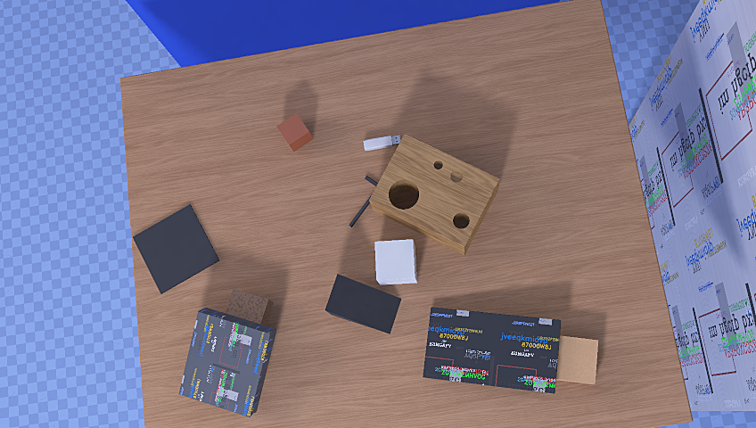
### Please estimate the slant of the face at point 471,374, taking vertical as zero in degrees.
81°.

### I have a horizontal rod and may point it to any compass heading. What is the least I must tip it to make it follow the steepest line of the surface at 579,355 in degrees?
0°.

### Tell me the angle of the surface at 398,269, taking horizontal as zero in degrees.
0°.

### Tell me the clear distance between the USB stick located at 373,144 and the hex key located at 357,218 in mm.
37 mm.

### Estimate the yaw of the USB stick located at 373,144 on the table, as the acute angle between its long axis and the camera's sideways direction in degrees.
8°.

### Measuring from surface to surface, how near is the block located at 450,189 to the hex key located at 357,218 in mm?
5 mm.

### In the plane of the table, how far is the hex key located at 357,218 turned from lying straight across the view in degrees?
54°.

